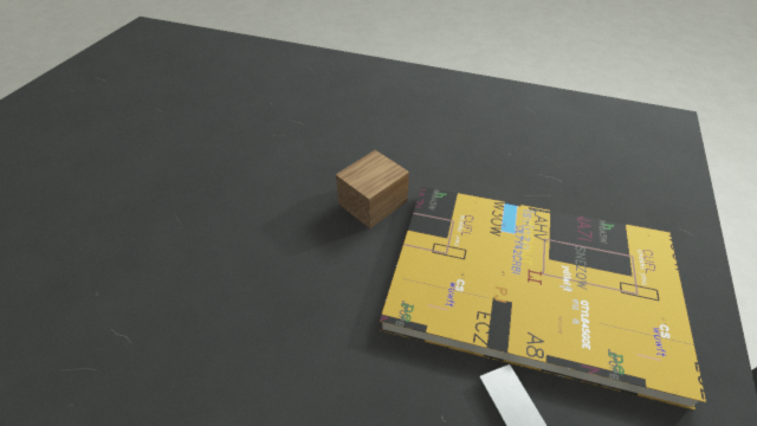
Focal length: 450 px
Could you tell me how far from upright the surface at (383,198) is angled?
1 deg.
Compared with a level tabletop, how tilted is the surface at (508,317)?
0 deg.
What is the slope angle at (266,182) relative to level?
0 deg.
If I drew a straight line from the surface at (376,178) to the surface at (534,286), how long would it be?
17.0 cm.
